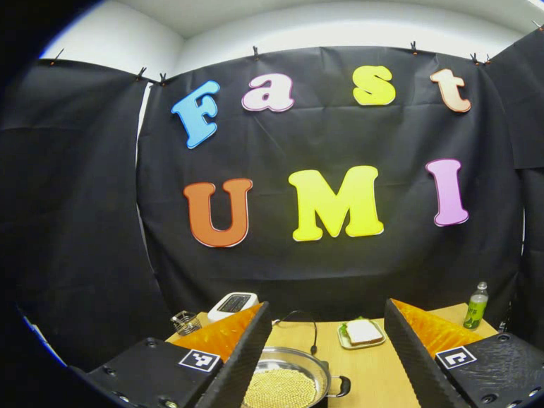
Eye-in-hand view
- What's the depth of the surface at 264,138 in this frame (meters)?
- 0.861 m
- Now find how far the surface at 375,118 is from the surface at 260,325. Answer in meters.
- 0.891 m
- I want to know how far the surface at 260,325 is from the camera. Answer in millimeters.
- 121 mm
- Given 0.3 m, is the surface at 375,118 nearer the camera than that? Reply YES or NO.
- NO
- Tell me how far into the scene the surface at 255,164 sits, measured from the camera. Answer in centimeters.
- 86.7 cm
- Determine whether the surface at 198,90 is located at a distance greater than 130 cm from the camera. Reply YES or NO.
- NO
